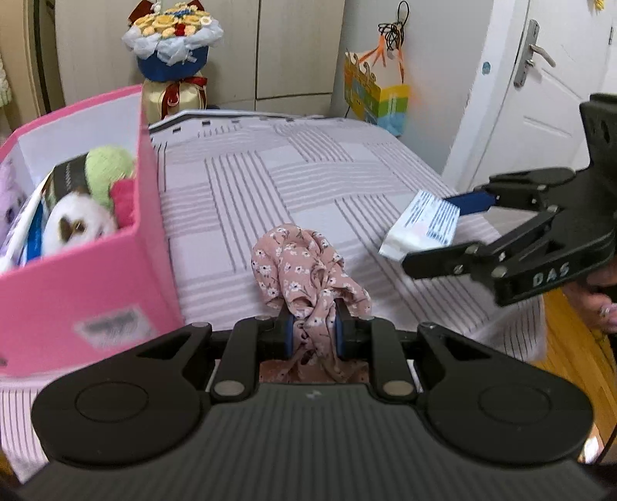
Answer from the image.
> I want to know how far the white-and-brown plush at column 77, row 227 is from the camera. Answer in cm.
16.3 cm
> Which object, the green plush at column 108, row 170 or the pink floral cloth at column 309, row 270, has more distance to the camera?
the green plush
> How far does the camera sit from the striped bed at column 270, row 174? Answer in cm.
35.3 cm
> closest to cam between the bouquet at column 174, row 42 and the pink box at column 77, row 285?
the pink box
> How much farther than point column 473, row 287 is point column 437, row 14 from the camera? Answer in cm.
29.6 cm
